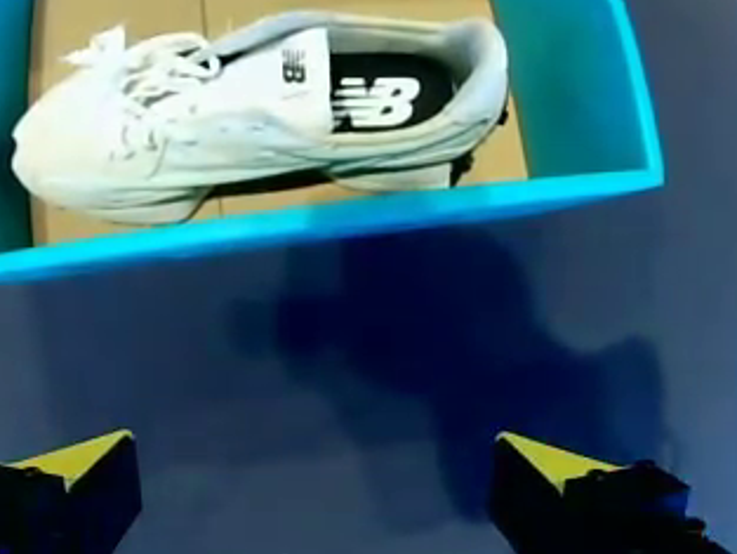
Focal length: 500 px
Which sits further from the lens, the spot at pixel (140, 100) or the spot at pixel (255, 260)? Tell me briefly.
the spot at pixel (255, 260)
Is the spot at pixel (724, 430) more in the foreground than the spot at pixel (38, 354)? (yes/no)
no
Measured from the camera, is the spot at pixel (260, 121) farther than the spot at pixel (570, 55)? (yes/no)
no
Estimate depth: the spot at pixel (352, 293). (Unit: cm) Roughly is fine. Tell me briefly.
Close to 32 centimeters.
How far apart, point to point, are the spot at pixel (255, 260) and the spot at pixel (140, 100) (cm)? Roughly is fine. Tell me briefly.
Somewhere around 13 centimeters.
